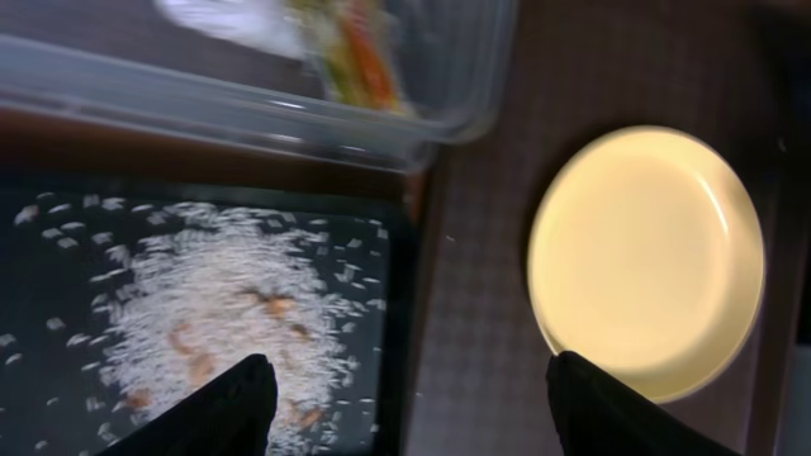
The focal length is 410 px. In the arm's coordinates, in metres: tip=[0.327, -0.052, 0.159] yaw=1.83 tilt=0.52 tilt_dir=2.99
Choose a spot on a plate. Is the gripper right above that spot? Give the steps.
Plate: pixel (646, 255)
Where the gripper would land: (347, 285)
Offset right in the picture ≈ 0.217 m
Offset up in the picture ≈ 0.020 m
Picture right, in the arm's axes = (cos(yaw), sin(yaw)) = (cos(1.83), sin(1.83)) = (-0.256, 0.967)
Picture up, in the arm's axes = (-sin(yaw), cos(yaw)) = (-0.967, -0.256)
Move = offset right × picture right + offset up × picture up = 0.217 × (-0.256, 0.967) + 0.020 × (-0.967, -0.256) = (-0.075, 0.205) m
New position = tip + move = (0.327, -0.052) + (-0.075, 0.205) = (0.252, 0.153) m
Distance to move = √((-0.075)² + 0.205²) = 0.218 m
Lined up (within 0.02 m)? 0.218 ≥ 0.02, so no
